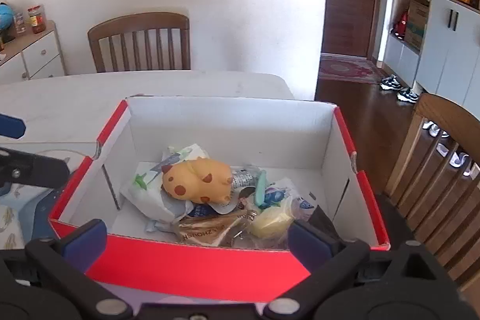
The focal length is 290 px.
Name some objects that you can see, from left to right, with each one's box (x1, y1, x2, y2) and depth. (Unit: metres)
1. glass jar: [14, 12, 27, 36], 1.202 m
2. white drawer cabinet: [22, 32, 59, 76], 1.172 m
3. glass jar: [28, 5, 46, 34], 1.147 m
4. white drawer cabinet: [31, 56, 65, 80], 1.288 m
5. red and white box: [49, 96, 389, 302], 0.373 m
6. wooden chair: [88, 12, 191, 72], 1.165 m
7. orange toy animal: [161, 158, 232, 204], 0.298 m
8. brown plastic packet: [174, 210, 255, 246], 0.277 m
9. black and white shoe: [380, 74, 402, 91], 2.133 m
10. black and white shoe: [397, 87, 419, 103], 1.965 m

